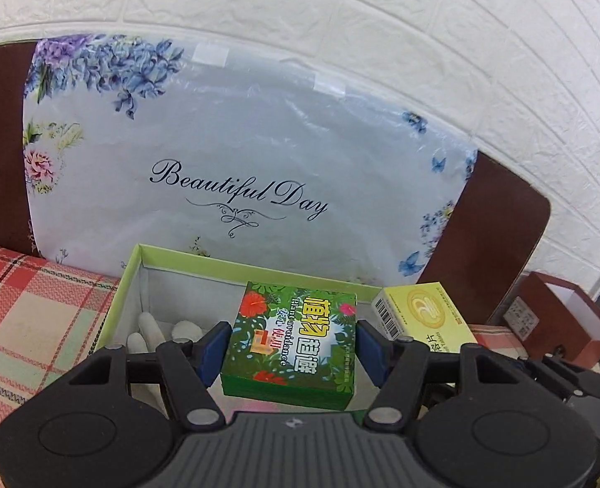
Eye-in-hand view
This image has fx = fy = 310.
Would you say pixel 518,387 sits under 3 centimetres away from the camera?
no
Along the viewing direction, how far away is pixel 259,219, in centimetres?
30.2 centimetres
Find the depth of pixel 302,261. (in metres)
0.333 metres
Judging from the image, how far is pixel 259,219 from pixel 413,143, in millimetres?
172 millimetres
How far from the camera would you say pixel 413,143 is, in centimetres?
28.4 centimetres
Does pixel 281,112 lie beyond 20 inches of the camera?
no
